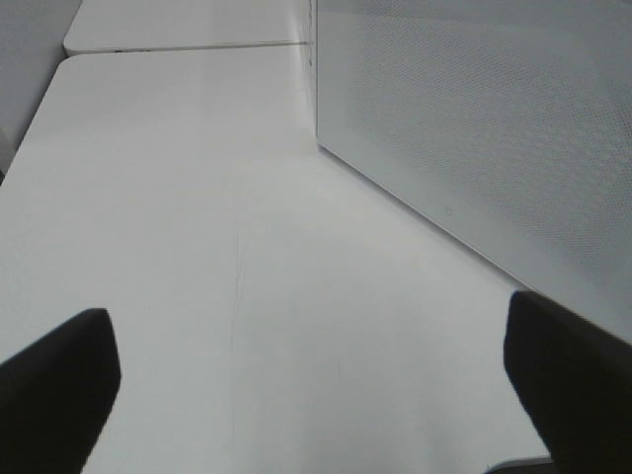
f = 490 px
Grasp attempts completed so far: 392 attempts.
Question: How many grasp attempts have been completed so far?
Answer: So far, 392 grasp attempts have been completed.

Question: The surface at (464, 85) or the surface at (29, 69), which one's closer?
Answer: surface at (464, 85)

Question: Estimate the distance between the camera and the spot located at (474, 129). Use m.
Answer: 0.368

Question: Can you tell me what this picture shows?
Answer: It shows a mostly bare white surface with a large grey panel at the upper right and dark gripper fingers at the lower left and right.

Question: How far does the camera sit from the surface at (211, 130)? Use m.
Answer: 0.576

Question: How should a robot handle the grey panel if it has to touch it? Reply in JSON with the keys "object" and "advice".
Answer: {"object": "grey panel", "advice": "Approach slowly and touch it gently, without scraping or knocking its edges."}

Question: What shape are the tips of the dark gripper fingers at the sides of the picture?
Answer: The tips of the gripper fingers are rounded.

